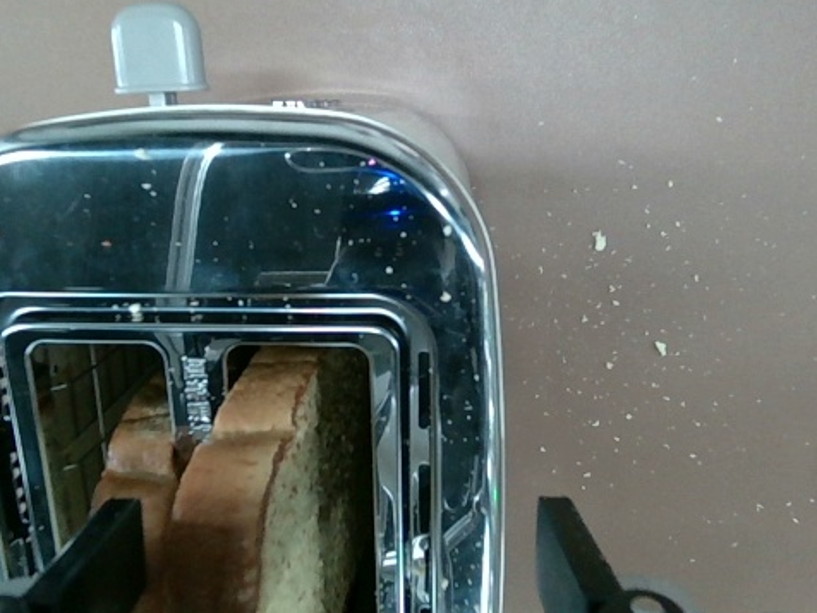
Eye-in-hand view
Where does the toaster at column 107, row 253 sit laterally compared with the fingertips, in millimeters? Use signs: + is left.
+56
